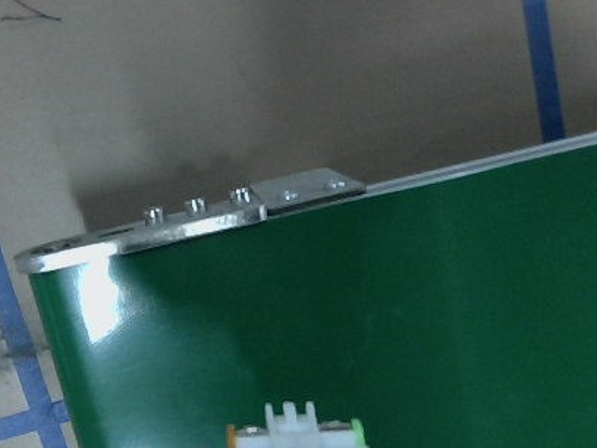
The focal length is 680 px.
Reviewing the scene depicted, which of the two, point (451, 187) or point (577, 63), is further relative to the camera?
point (577, 63)

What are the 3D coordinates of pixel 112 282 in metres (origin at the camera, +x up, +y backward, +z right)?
(-0.019, -0.216, -0.060)

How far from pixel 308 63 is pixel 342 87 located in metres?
0.017

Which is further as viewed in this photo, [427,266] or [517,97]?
[517,97]

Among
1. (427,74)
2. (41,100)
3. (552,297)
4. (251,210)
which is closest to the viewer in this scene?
(251,210)

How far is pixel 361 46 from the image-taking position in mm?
283

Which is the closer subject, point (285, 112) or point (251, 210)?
point (251, 210)

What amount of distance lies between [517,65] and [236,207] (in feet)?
0.480

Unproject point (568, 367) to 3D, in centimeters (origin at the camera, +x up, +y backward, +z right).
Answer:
(-5.1, -24.4, 9.5)

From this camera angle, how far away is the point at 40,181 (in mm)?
272

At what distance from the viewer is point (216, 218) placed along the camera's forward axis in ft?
0.711

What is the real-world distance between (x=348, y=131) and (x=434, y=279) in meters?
0.083

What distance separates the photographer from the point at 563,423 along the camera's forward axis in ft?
0.810

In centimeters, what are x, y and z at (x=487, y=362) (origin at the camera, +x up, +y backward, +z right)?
(-4.8, -24.0, 6.6)

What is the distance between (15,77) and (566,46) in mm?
228

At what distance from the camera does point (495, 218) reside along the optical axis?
23.3 centimetres

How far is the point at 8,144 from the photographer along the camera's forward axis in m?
0.268

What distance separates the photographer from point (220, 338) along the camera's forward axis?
0.225 metres

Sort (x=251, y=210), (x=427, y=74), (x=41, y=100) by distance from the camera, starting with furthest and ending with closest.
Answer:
1. (x=427, y=74)
2. (x=41, y=100)
3. (x=251, y=210)

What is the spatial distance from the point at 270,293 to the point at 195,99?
0.096 meters

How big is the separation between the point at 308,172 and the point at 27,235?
11.9 cm

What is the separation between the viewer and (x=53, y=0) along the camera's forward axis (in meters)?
0.263

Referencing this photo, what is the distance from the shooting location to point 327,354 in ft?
0.759
